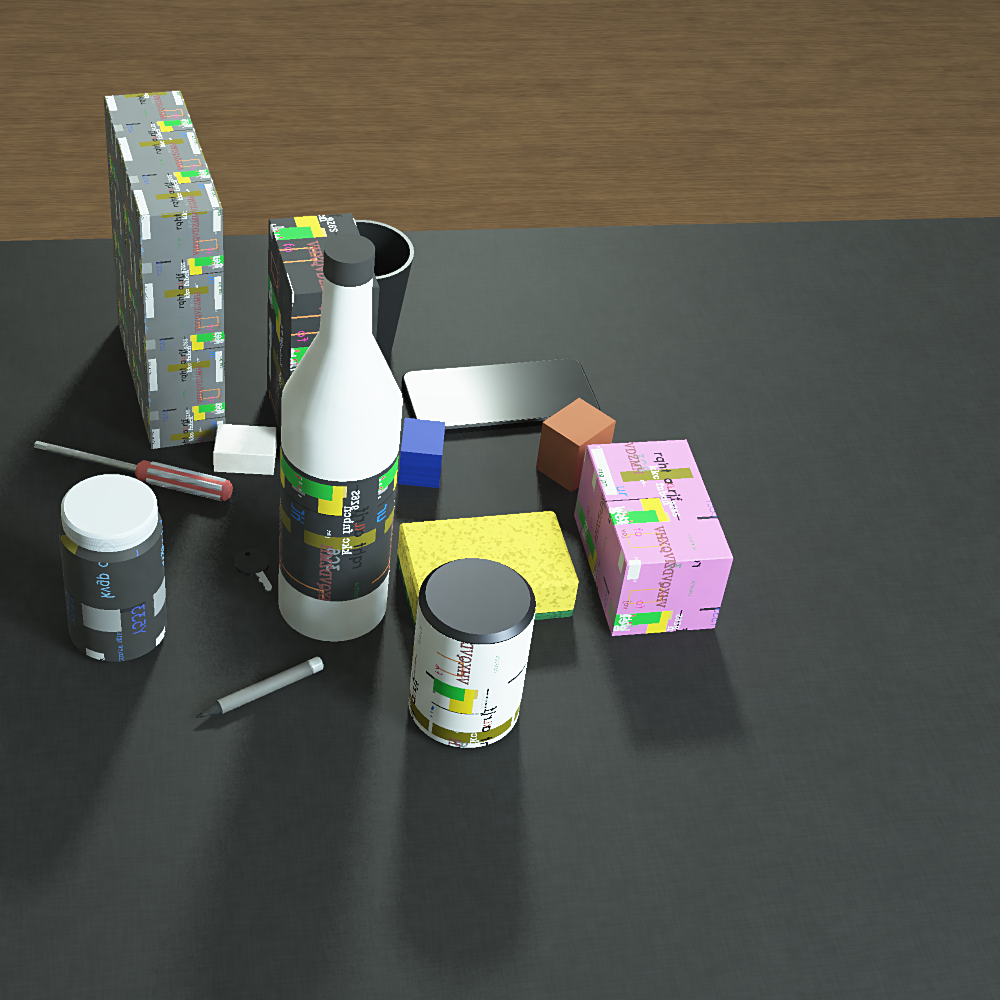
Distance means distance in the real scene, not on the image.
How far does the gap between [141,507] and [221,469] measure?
20.6cm

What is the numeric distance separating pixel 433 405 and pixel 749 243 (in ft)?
1.295

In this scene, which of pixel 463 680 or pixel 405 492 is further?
pixel 405 492

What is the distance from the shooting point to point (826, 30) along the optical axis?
3753mm

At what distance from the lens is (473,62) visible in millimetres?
3505

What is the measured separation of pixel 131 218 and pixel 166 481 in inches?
7.62

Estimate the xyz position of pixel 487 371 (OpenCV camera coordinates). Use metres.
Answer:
(-0.010, -0.104, 1.419)

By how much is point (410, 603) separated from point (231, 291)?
39.2cm

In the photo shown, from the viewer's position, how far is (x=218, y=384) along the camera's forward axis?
4.268ft

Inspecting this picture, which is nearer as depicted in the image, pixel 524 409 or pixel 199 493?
pixel 199 493

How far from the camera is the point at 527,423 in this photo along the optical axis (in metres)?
1.382

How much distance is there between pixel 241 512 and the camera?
4.214ft

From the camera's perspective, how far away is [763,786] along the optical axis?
45.11 inches

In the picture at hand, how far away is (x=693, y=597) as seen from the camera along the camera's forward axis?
47.93 inches

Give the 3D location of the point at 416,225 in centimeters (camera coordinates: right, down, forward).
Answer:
(-14.7, -48.2, 307.0)

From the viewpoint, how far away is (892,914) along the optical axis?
108.3cm

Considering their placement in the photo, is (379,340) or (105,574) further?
(379,340)
